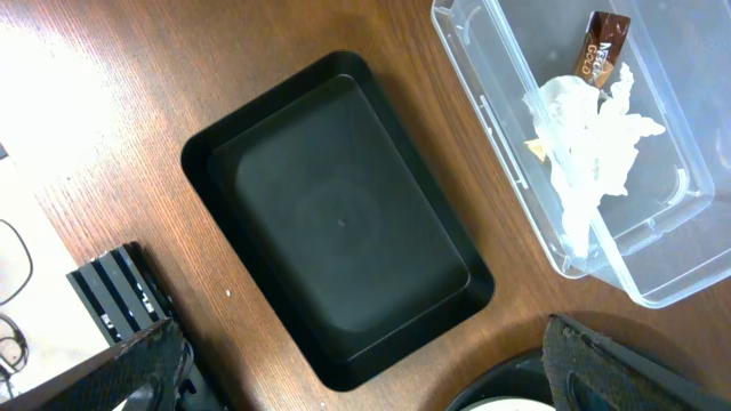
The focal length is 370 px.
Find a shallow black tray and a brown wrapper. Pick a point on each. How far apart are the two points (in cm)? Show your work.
Shallow black tray: at (311, 178), depth ≈ 36.3 cm
Brown wrapper: at (608, 27), depth ≈ 35.5 cm
Gap across the image ≈ 32.2 cm
Depth gap = 36.3 − 35.5 = 0.8 cm
Total distance = √(gap across the image² + depth gap²) = √(32.2² + 0.8²) = 32.2 cm
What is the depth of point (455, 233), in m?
0.372
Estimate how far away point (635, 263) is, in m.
0.354
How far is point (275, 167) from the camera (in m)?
0.360
